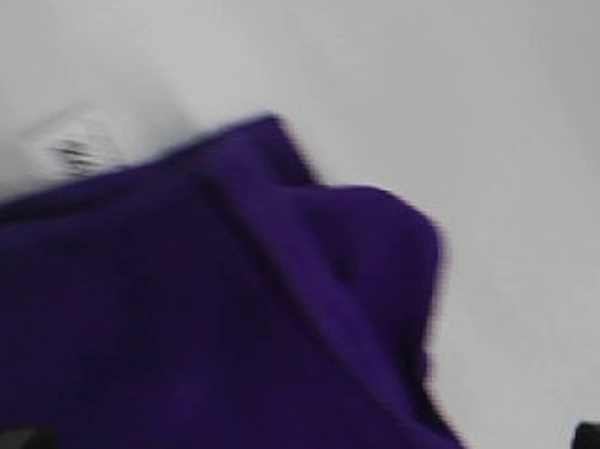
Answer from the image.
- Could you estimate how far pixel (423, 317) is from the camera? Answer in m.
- 0.314 m
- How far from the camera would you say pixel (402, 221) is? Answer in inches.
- 12.4 in
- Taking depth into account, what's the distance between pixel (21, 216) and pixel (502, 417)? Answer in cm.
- 18.0 cm
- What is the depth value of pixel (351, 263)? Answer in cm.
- 30.5 cm
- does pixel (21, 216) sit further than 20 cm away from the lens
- yep
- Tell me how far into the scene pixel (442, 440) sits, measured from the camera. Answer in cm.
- 30.4 cm
